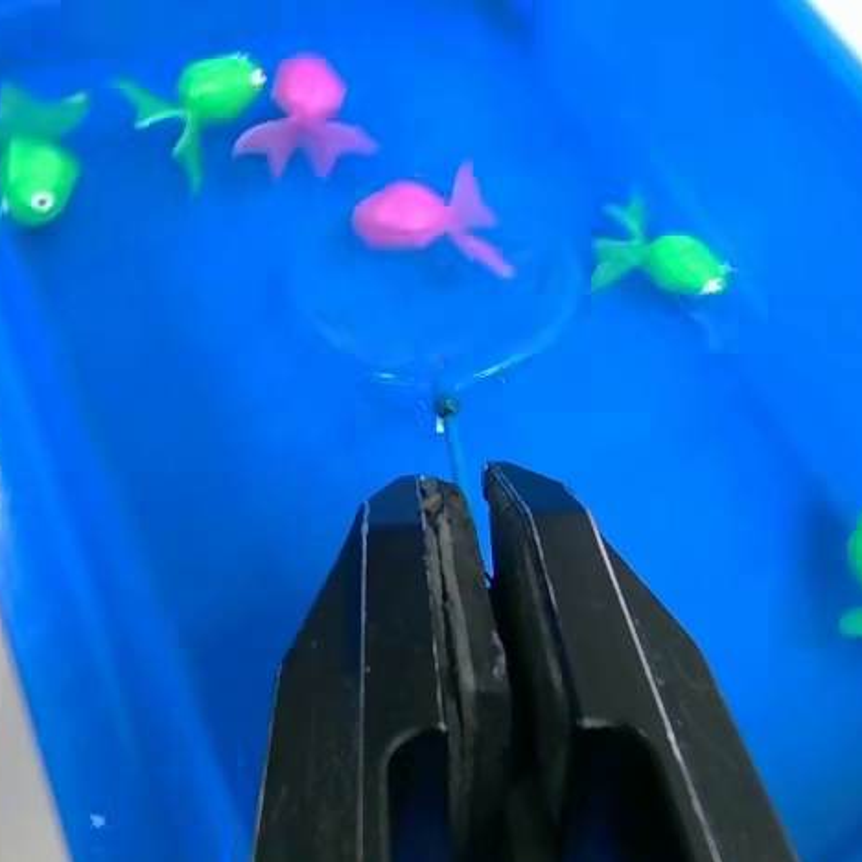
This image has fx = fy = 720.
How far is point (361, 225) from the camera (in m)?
0.174
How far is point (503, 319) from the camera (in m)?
0.181
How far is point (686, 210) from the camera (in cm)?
19.1
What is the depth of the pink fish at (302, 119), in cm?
18.6
